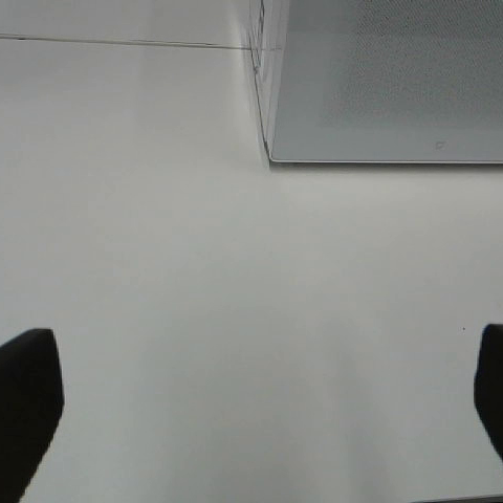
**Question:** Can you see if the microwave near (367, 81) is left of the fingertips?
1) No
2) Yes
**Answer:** 1

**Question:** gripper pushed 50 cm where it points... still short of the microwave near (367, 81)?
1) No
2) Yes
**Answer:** 1

